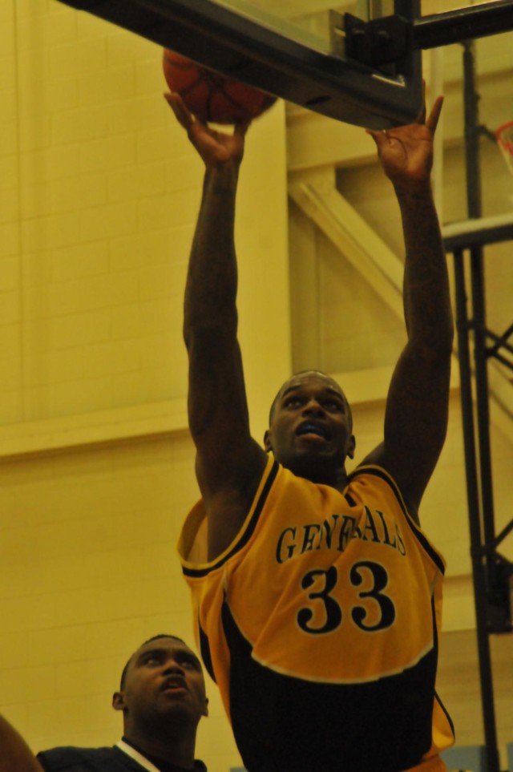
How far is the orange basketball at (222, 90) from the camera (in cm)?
708.6
